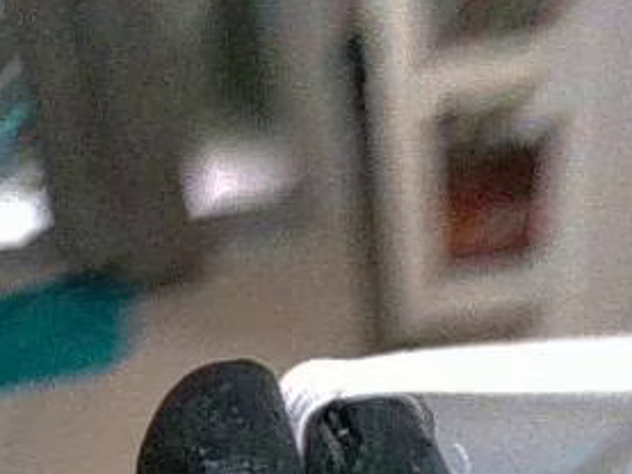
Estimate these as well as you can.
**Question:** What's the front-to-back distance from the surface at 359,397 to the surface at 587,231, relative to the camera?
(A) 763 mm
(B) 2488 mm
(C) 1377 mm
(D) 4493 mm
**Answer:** A

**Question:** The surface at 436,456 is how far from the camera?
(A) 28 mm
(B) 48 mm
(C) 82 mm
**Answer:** C

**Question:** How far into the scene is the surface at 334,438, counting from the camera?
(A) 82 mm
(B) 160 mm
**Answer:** A

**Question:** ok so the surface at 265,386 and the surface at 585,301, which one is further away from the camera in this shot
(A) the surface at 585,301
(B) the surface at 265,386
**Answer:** A

